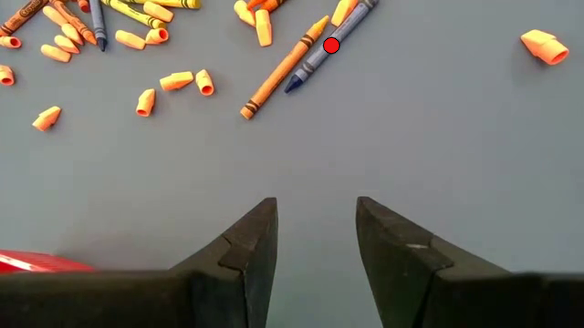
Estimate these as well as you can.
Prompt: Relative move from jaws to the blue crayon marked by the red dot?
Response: My fingers reach the blue crayon marked by the red dot once I move 1.7 cm right, 6.0 cm up and 12.4 cm forward.

